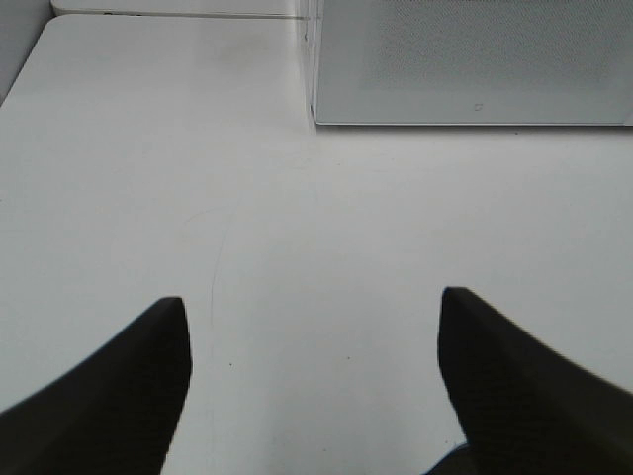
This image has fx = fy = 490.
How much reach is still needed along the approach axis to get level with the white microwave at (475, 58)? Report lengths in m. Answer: The white microwave at (475, 58): 0.389 meters.
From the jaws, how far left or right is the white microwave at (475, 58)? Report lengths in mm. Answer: From here, 159 millimeters right.
